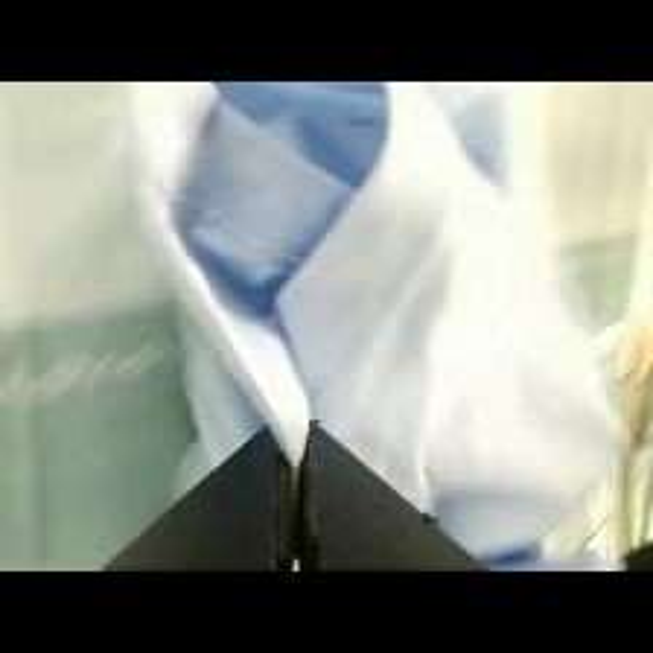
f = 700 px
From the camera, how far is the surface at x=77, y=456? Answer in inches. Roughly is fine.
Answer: I'd say 10 inches.
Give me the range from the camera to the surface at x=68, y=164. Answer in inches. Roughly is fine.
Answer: Estimated at 9 inches.
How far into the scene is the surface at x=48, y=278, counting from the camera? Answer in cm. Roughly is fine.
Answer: The surface at x=48, y=278 sits about 23 centimetres away.
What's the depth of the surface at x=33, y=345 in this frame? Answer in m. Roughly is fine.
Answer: 0.23 metres or so.
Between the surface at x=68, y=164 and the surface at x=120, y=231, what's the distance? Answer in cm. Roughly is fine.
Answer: Roughly 3 centimetres.
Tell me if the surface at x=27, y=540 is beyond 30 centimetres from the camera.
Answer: No
